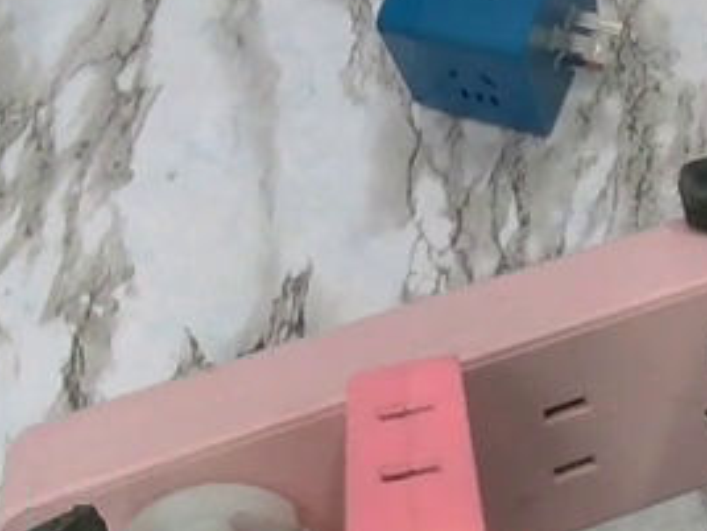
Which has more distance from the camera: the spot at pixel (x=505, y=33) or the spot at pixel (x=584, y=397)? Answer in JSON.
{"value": "spot at pixel (x=505, y=33)"}
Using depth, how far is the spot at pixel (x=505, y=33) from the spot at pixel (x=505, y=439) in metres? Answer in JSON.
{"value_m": 0.229}
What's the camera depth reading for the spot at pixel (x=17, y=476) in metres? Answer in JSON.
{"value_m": 0.168}
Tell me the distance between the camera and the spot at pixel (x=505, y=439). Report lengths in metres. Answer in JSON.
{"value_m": 0.169}
